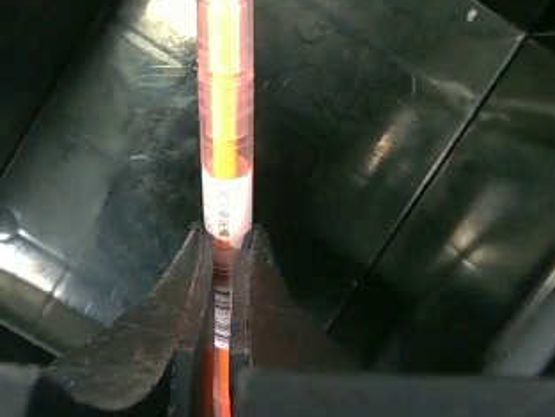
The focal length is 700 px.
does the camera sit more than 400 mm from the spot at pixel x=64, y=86 no
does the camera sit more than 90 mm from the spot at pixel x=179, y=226 yes
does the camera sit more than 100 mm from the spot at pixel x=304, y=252 yes
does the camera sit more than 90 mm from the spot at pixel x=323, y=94 yes
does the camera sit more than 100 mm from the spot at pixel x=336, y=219 yes
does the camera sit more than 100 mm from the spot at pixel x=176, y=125 yes
